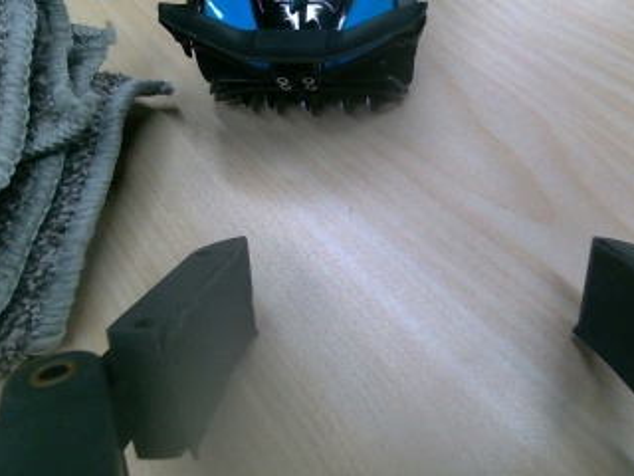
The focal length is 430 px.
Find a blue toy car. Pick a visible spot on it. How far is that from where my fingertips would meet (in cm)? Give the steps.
Where the fingertips would meet: at (413, 262), depth ≈ 11.2 cm
Blue toy car: at (312, 52), depth ≈ 10.9 cm
Forward = object depth − fingertip depth = 10.9 − 11.2 = -0.3 cm
Right of the fingertips ≈ -2.6 cm
Down from the fingertips ≈ -5.4 cm
Straight-line distance = √(forward² + right² + down²) = √((-0.3)² + (-2.6)² + (-5.4)²) = 6.0 cm
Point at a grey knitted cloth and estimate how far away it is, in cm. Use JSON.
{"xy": [42, 106], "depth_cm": 9.6}
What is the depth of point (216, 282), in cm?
7.4
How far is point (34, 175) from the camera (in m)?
0.095
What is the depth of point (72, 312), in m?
0.106
